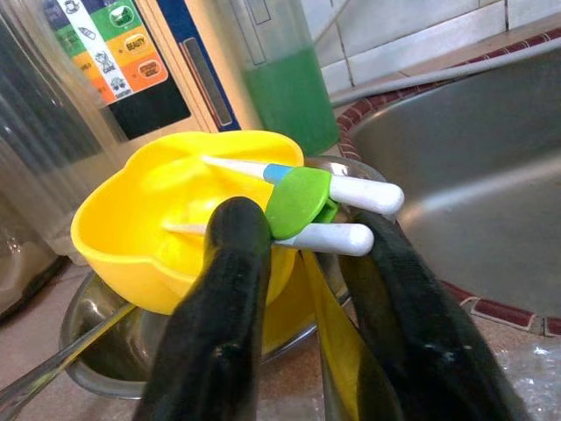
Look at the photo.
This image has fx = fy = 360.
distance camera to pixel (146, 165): 0.208 m.
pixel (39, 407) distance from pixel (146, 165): 0.131 m.
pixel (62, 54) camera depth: 0.257 m.
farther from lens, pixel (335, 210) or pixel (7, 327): Pixel (7, 327).
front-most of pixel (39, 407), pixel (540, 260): Pixel (39, 407).
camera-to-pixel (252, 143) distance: 0.200 m.
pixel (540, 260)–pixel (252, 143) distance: 0.296 m.
